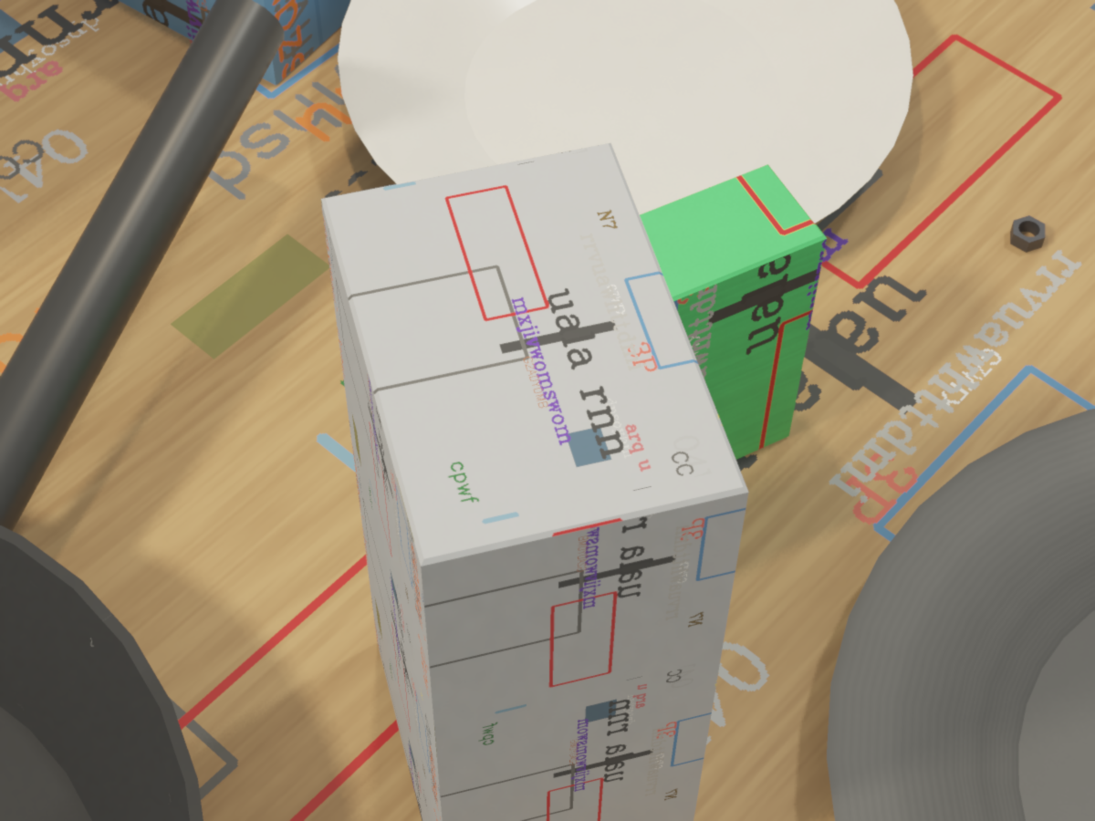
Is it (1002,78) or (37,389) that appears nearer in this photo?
(37,389)

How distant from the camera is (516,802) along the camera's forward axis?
1.377ft

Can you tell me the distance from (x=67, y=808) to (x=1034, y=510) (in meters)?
0.27

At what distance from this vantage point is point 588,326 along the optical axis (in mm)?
362

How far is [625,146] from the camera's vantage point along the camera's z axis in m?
0.62

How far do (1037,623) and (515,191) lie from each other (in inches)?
8.60

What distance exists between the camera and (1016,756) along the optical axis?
0.50 m

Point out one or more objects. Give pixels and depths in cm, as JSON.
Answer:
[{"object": "box", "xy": [535, 491], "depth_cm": 34.0}]

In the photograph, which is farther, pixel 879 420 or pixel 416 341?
pixel 879 420

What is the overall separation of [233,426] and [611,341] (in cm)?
22.8

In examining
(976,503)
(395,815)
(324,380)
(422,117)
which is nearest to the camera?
(395,815)

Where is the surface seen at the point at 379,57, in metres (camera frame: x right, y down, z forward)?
(-0.053, -0.112, 0.625)

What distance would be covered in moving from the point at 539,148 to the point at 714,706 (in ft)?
0.65

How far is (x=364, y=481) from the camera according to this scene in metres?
0.43

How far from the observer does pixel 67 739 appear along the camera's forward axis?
0.49 metres

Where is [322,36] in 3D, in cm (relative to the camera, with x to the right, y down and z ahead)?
(-7.4, -12.3, 65.1)

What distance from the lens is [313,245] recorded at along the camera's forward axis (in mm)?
603

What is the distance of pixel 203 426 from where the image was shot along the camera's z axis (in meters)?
0.56
